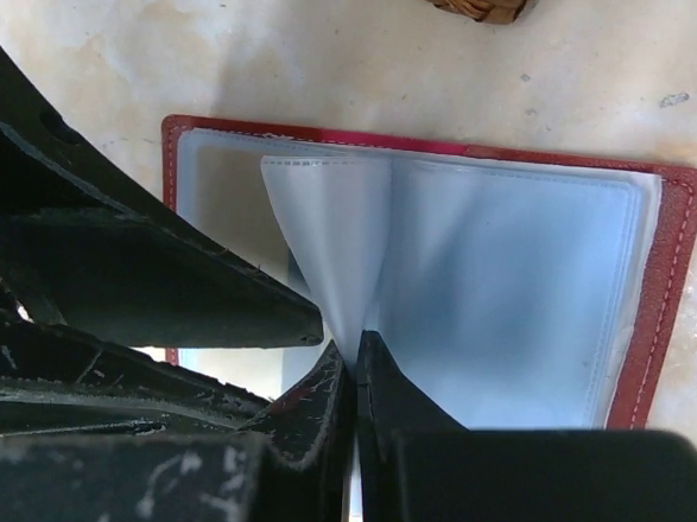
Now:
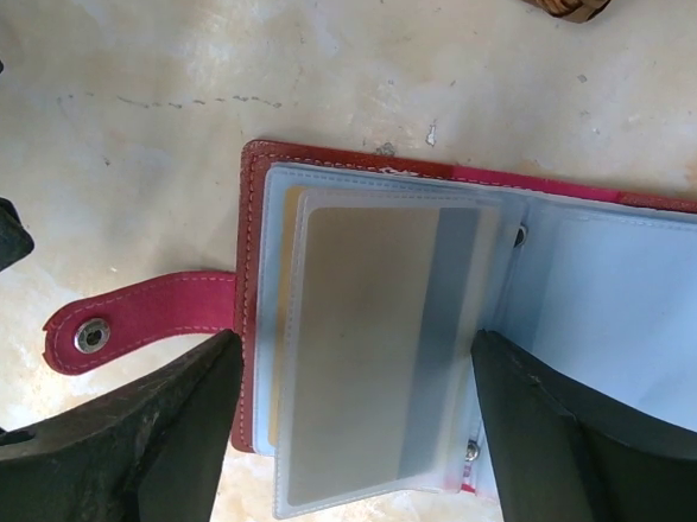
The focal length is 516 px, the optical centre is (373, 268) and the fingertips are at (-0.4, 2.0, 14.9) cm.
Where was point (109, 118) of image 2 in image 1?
[138, 156]
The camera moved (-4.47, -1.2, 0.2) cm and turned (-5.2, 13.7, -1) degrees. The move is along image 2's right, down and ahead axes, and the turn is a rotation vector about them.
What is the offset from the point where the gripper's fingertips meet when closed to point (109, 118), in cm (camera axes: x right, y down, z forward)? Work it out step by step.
Match in image 1: (138, 156)
Lens distortion: small
Corrected for the turn = (138, 156) rotated by (5.2, -13.7, 1) degrees = (-40, 77)
Parallax in x = -40 - 109 = -149 px
Pixels from centre = -40 - 373 = -413 px
Depth = (focal length * move right - pixels from centre * move ahead) / parallax = (516 * (-4.47) - (-413) * 0.2) / (-149) = (-2306.52 - (-82.6)) / (-149) = -2223.92 / (-149) = 14.9 cm
Right of the camera = (x - centre x) * depth / focal length = (109 - 373) * 14.9 / 516 = -7.6 cm
Down from the camera = (y - centre y) * depth / focal length = (118 - 268) * 14.9 / 516 = -4.3 cm
From the fingertips = (right, down, depth) - fingertips = (-7.6, -4.3, 14.9) - (-0.4, 2.0, 14.9) = (-7.2, -6.3, 0.0) cm
If I closed now, would that point be between the fingertips? no
